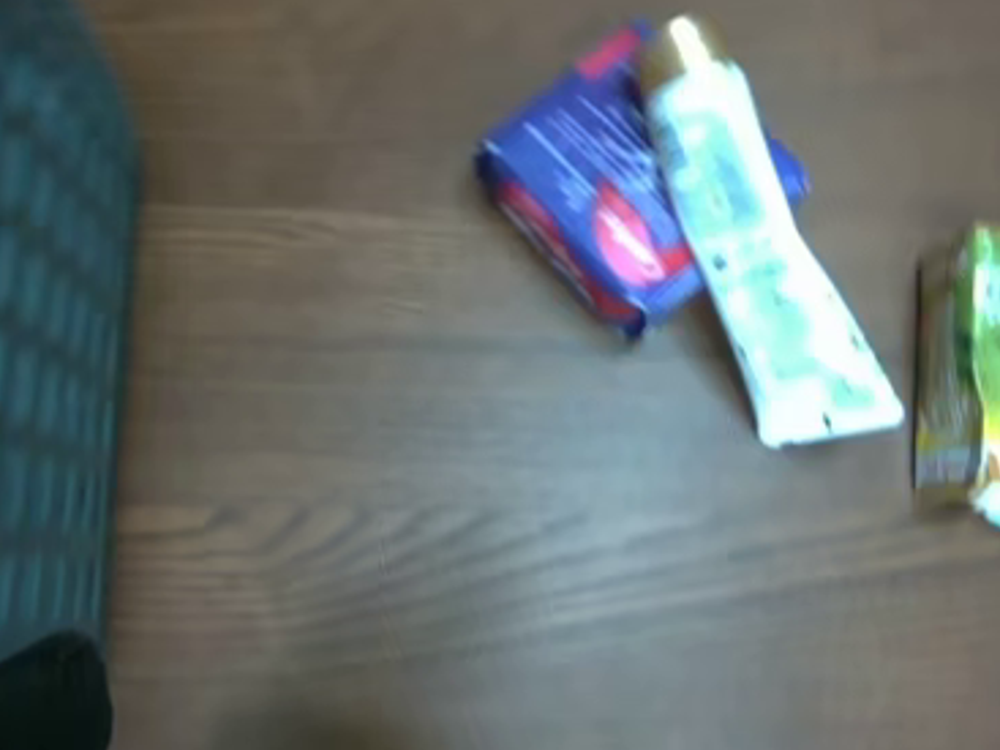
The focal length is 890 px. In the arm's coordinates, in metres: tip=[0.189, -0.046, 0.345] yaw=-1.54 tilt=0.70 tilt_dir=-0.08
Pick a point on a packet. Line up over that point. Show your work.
Packet: at (979, 276)
Spot straight below the gripper: (489, 604)
Gap right in the image ≈ 0.237 m
Gap up in the image ≈ 0.159 m
Image right, in the arm's axes = (cos(yaw), sin(yaw)) = (cos(-1.54), sin(-1.54)) = (0.031, -1.000)
Image up, in the arm's axes = (-sin(yaw), cos(yaw)) = (1.000, 0.031)
Move = gap right × image right + gap up × image up = 0.237 × (0.031, -1.000) + 0.159 × (1.000, 0.031) = (0.166, -0.232) m
Goal = tip + move = (0.189, -0.046) + (0.166, -0.232) = (0.355, -0.278) m
Length of the move = √(0.166² + (-0.232)²) = 0.285 m
Lined up already (within 0.02 m)? 0.285 ≥ 0.02, so no
